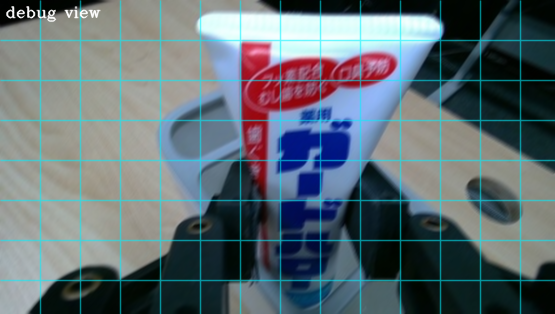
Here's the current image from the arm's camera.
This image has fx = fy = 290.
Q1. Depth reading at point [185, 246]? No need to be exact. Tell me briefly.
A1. About 0.06 m from the camera.

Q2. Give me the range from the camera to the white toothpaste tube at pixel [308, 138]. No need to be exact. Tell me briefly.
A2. Approximately 0.07 m.

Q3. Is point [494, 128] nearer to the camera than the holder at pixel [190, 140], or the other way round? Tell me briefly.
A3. The holder at pixel [190, 140] is nearer the lens.

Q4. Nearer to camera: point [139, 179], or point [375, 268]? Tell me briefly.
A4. Point [375, 268] is nearer the lens.

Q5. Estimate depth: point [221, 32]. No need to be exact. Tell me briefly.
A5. Point [221, 32] sits about 0.06 m away.

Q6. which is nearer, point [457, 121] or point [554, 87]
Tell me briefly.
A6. Point [457, 121].

